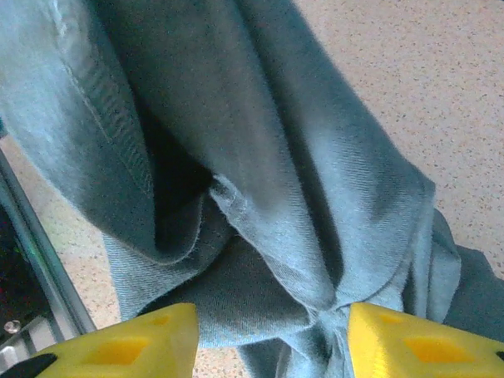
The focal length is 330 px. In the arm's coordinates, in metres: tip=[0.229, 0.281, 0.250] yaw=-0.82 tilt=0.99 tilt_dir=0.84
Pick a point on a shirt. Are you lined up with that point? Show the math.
Shirt: at (274, 212)
Where the gripper would land if it went straight down: (281, 330)
Offset right in the image ≈ 0.003 m
Offset up in the image ≈ 0.030 m
Image right, in the arm's axes = (cos(yaw), sin(yaw)) = (cos(-0.82), sin(-0.82)) = (0.682, -0.731)
Image up, in the arm's axes = (-sin(yaw), cos(yaw)) = (0.731, 0.682)
Move = offset right × image right + offset up × image up = 0.003 × (0.682, -0.731) + 0.030 × (0.731, 0.682) = (0.024, 0.018) m
New position = tip + move = (0.229, 0.281) + (0.024, 0.018) = (0.253, 0.299) m
Length of the move = √(0.024² + 0.018²) = 0.030 m
Lined up (within 0.02 m)? 0.030 ≥ 0.02, so no
